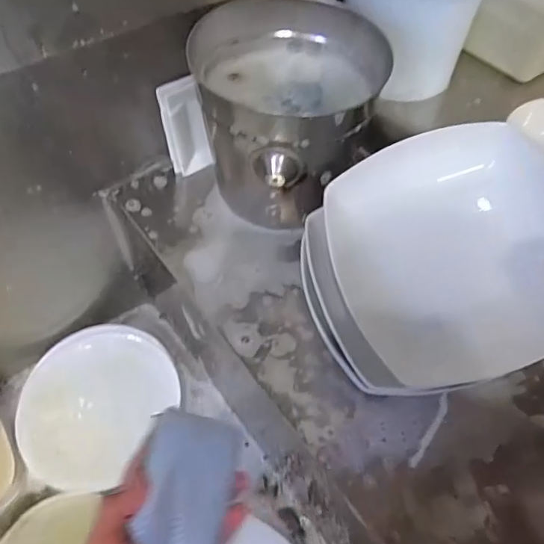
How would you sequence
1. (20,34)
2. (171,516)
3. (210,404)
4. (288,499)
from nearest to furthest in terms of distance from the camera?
(171,516), (20,34), (288,499), (210,404)

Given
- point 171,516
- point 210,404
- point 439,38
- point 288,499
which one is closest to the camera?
point 171,516

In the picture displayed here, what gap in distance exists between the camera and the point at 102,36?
481 millimetres

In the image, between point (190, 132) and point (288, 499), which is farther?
point (288, 499)

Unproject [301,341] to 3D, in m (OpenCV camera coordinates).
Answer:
(0.032, 0.075, 0.508)

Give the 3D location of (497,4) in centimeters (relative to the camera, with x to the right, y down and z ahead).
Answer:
(32.0, -38.1, 65.3)

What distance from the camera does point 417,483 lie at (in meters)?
0.434

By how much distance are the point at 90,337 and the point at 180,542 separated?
460 mm

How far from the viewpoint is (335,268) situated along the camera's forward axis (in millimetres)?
417

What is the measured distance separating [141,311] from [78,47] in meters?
0.453

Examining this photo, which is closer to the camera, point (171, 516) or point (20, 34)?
point (171, 516)

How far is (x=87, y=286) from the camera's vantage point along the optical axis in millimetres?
746

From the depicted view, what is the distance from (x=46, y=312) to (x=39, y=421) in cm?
15.9

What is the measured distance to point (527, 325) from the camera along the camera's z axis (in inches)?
16.86

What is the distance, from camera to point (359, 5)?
1.983ft

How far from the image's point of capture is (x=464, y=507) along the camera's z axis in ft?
1.407

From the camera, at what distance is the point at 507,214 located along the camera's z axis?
433mm

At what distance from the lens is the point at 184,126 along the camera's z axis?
1.936 ft

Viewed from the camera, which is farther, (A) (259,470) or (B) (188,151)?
(A) (259,470)

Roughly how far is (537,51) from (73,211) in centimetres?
68.3

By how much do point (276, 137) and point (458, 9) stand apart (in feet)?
0.991

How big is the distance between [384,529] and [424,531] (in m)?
0.035

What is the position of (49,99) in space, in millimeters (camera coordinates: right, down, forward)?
(-230, -179, 494)
